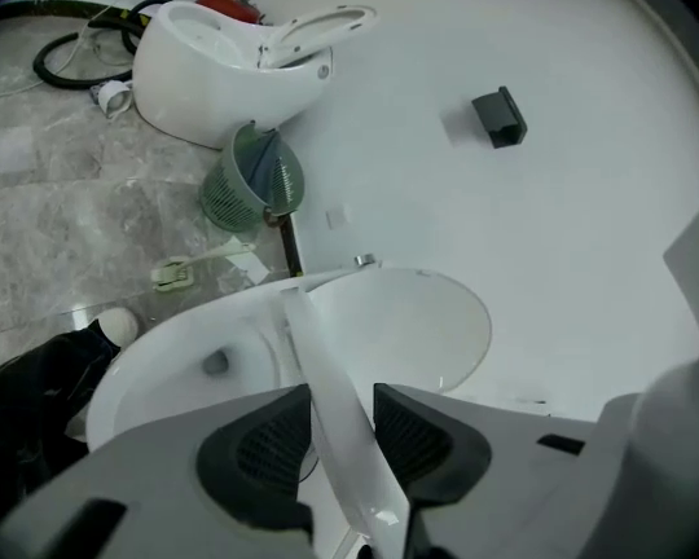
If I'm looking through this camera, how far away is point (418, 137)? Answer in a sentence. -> Its depth is about 655 millimeters.
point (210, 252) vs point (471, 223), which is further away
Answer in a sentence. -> Point (471, 223) is more distant.
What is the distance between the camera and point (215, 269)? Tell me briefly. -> Depth: 698 millimeters.
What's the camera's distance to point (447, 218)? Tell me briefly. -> Looks like 660 millimeters.
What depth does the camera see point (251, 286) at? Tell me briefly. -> 839 millimeters from the camera.
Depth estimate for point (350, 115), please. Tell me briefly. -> Close to 765 millimeters.
